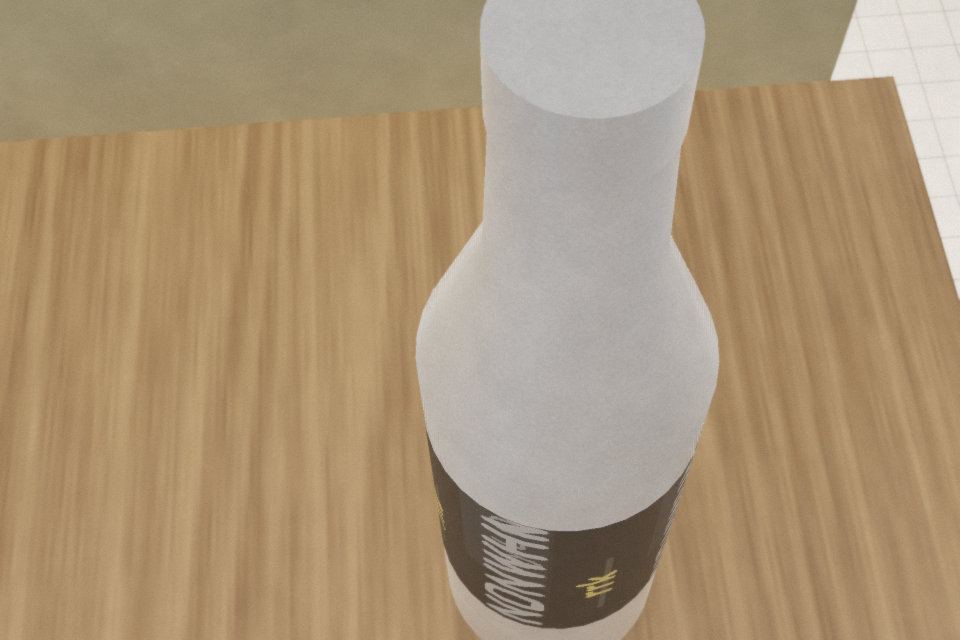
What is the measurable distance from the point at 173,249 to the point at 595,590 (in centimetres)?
20.4

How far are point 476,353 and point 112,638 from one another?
0.640 ft

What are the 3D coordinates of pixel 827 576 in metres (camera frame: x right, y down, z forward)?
(0.101, 0.075, 0.368)

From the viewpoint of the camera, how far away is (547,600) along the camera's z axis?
0.984 ft

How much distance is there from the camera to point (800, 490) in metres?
0.380

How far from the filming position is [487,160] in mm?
191

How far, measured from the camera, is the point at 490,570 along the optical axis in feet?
0.967

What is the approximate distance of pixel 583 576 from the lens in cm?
28.4

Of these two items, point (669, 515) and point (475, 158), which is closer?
point (669, 515)

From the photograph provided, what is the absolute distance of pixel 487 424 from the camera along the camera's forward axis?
0.231m

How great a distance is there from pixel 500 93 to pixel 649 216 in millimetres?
34

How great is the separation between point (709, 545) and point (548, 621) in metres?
0.077

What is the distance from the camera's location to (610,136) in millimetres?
165

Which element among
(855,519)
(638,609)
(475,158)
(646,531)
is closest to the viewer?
(646,531)

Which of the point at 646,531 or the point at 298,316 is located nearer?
the point at 646,531

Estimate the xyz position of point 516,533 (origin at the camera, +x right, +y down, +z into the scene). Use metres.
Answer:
(0.008, 0.044, 0.263)

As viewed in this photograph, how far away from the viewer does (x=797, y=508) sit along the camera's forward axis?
14.87 inches

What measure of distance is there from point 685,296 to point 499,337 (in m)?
0.035

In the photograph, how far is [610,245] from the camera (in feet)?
0.622

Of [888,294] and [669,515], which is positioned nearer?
[669,515]

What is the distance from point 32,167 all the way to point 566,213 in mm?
315

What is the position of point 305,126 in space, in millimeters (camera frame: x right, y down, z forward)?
(-62, -69, 450)

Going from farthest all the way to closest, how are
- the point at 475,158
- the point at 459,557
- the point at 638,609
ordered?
the point at 475,158
the point at 638,609
the point at 459,557
